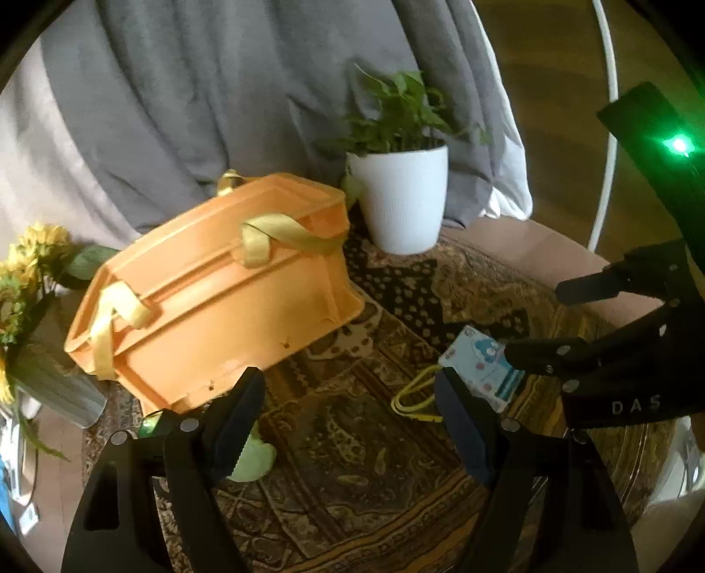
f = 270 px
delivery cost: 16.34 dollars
Tell me which of the point located at (483, 366) and the point at (288, 308) sits nearer to the lens.
the point located at (483, 366)
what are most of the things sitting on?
a patterned rug
How far is the white pot located at (403, 198) from me, looking through this camera?
~325mm
What's the depth to the orange plastic basket located at (212, 286)?
~194mm
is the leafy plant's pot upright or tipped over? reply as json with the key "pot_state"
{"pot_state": "upright"}
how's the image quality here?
it's a bit soft and grainy, but the main things are easy to make out.
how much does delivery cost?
16.34 dollars
